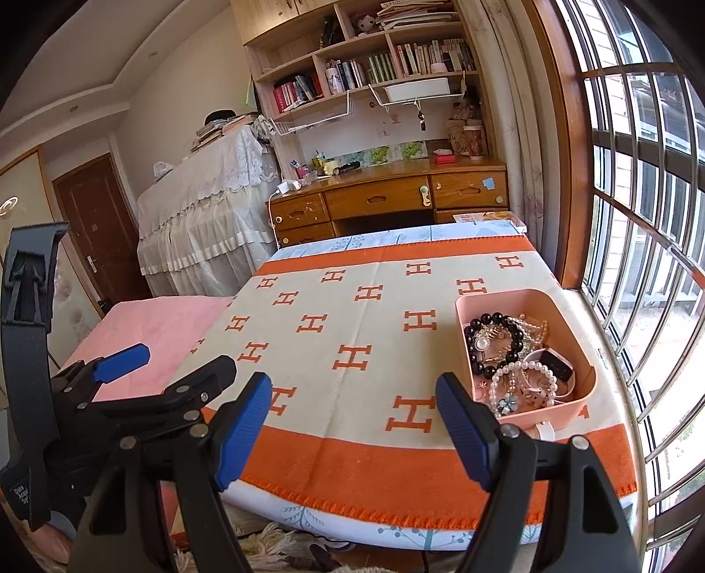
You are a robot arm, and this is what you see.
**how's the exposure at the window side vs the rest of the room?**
The window side is very bright and partly washed out, while the rest of the room is reasonably well lit.

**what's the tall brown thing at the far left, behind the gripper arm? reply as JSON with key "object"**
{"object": "door"}

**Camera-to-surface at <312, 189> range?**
Around 120.0 centimeters

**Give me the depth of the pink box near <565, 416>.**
Around 16.7 centimeters

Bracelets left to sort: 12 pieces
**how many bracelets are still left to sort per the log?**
There are 12 pieces left to sort.

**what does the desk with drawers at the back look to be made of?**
brown wood

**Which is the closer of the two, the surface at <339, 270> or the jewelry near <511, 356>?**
The jewelry near <511, 356>

